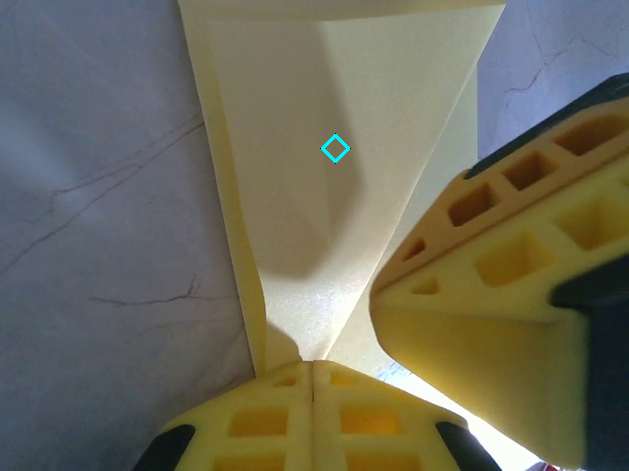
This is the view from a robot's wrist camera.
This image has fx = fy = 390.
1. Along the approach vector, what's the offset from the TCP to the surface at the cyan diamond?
About 2.0 cm along the axis.
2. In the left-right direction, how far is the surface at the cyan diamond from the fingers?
0.5 cm right, more or less.
